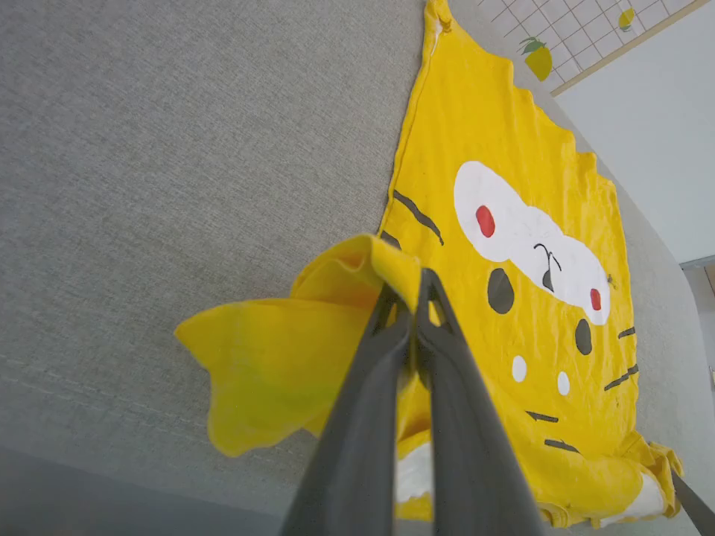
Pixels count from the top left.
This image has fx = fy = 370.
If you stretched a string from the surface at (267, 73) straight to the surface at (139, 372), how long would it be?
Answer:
Roughly 15.8 cm.
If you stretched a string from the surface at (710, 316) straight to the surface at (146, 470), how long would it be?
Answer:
Roughly 289.3 cm.
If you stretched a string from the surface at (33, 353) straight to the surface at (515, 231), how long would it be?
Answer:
Roughly 28.7 cm.
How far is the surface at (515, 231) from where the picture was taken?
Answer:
Roughly 27.8 cm.
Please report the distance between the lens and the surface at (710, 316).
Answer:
Roughly 196.0 cm.
